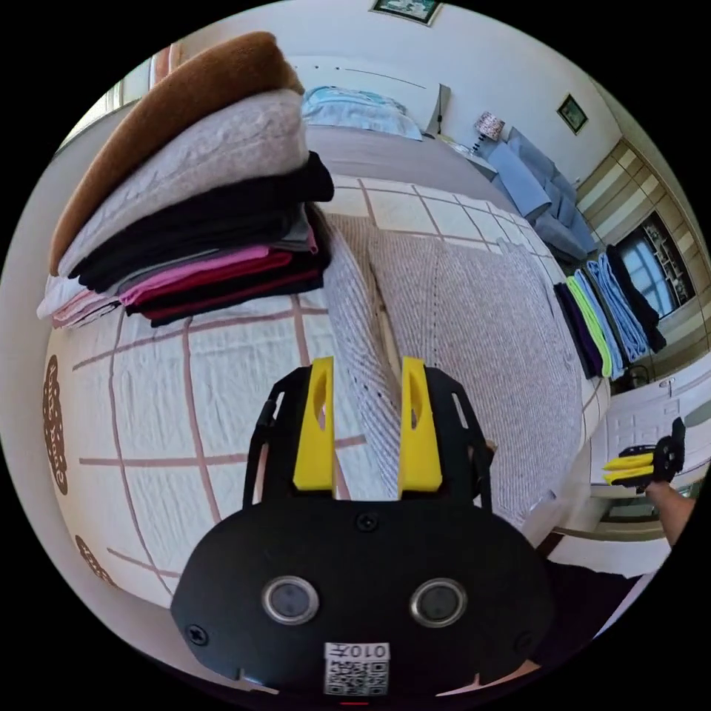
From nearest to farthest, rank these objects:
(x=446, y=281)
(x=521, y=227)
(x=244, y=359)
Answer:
1. (x=244, y=359)
2. (x=446, y=281)
3. (x=521, y=227)

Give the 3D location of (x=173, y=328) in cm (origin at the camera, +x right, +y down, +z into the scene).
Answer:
(-33.4, -6.0, 28.5)

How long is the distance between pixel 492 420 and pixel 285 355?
1.303 ft

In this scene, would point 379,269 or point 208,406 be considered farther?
point 379,269

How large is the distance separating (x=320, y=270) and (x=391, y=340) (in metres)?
0.171

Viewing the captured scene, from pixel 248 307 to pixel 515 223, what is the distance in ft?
3.326

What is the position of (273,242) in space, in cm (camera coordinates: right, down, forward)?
(-11.2, -15.6, 23.5)

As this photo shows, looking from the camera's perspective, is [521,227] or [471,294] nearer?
[471,294]

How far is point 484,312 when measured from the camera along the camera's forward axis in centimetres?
41.4

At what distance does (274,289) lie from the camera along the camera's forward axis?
320 millimetres

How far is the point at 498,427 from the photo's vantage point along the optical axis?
0.345 m

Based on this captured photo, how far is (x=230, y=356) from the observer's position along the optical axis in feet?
0.977

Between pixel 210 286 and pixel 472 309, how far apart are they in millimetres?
510

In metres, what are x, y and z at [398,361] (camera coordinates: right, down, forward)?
(0.066, -0.001, 0.342)

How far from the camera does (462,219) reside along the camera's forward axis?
51.1cm

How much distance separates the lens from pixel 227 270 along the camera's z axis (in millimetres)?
265

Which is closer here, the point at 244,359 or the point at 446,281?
the point at 244,359

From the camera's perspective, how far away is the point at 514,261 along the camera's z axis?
0.497 meters

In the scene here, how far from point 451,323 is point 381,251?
0.677 feet

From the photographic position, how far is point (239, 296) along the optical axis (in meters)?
0.306

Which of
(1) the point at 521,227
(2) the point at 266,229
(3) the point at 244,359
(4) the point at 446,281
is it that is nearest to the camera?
(2) the point at 266,229

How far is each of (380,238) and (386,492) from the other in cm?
48.9

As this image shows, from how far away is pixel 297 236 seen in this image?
0.242 meters
